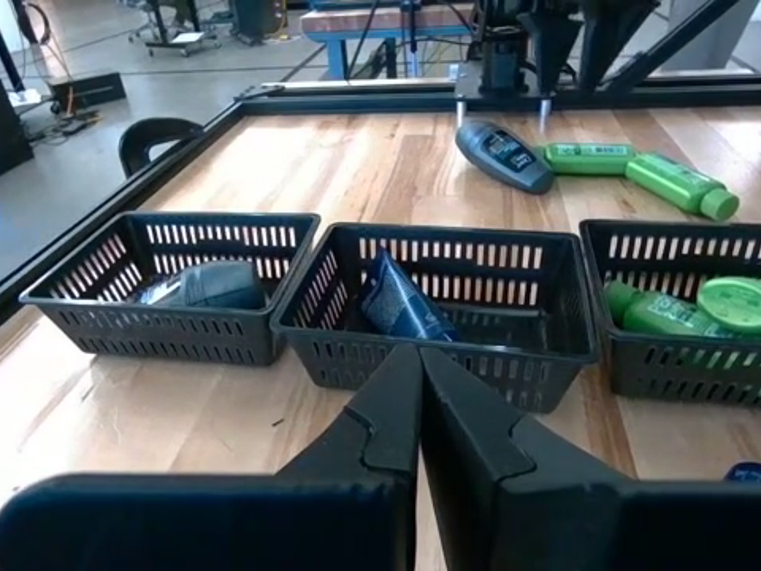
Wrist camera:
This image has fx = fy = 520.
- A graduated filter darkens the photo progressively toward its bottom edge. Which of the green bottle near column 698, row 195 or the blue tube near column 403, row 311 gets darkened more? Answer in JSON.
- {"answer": "the blue tube"}
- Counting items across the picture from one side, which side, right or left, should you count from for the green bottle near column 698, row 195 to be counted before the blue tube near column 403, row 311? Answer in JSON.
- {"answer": "right"}
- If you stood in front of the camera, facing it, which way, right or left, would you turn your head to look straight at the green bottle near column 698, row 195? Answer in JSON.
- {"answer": "left"}
